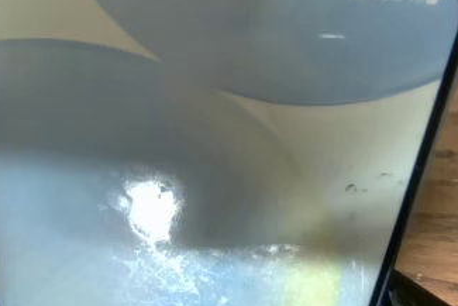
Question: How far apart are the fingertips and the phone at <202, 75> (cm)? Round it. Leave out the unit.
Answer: 5

